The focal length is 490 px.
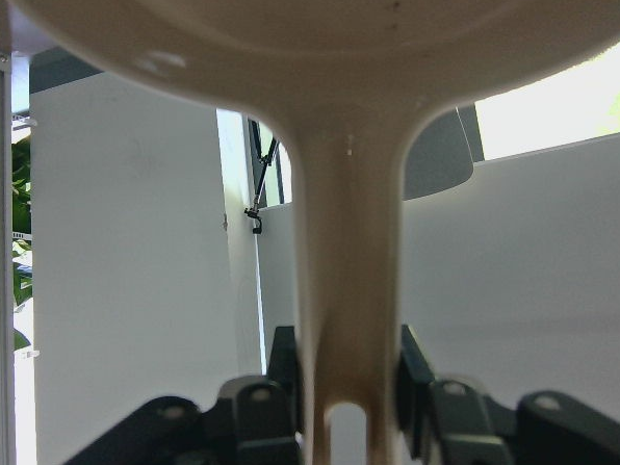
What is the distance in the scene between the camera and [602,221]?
3.692 feet

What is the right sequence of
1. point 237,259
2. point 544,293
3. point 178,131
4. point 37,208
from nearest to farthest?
point 544,293 → point 237,259 → point 178,131 → point 37,208

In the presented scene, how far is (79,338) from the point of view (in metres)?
1.597

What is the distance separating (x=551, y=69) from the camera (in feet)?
0.469

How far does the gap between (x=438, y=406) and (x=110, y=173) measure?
1816 mm

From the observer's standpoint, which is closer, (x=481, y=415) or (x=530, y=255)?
(x=481, y=415)

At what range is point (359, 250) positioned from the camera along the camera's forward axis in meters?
0.139

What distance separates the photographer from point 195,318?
146.6 centimetres

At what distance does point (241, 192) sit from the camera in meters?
1.659

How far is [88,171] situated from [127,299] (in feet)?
1.764

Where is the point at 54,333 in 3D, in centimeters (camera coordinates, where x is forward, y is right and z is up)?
(164.2, -86.2, -34.1)

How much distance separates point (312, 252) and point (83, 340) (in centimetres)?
166.3

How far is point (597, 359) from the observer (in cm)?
105.5

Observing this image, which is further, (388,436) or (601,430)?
(388,436)

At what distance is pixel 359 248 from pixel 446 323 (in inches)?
43.59

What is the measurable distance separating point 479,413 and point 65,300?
1.798 m

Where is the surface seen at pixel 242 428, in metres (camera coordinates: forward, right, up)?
(0.091, -0.012, -0.036)

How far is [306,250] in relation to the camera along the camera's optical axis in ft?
0.464

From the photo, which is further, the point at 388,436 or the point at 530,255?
the point at 530,255

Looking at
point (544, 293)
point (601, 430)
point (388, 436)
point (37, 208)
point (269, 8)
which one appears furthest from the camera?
point (37, 208)

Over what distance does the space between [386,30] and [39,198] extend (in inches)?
77.83

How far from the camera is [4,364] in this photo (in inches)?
22.33

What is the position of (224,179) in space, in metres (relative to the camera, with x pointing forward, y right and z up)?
(1.561, -0.276, 0.171)
